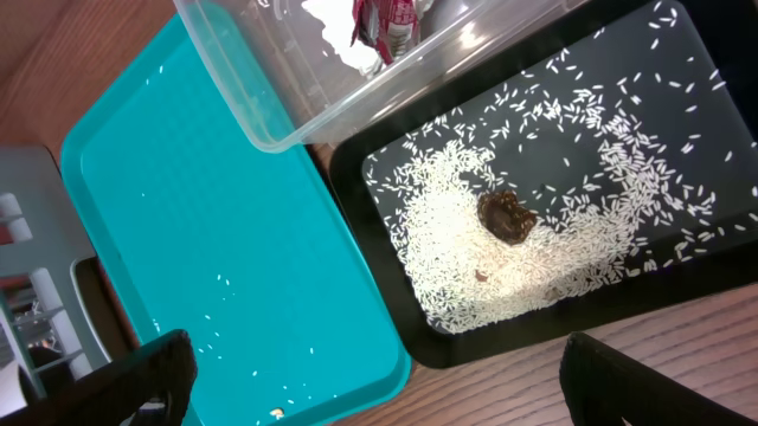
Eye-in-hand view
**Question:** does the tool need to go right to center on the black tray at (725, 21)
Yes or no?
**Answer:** Yes

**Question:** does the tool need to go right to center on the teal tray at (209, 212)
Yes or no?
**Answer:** No

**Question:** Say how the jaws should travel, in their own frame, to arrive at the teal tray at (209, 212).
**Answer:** Left 175 millimetres; down 95 millimetres; forward 288 millimetres

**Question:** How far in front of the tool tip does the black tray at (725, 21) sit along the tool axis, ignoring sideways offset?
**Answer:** 186 millimetres

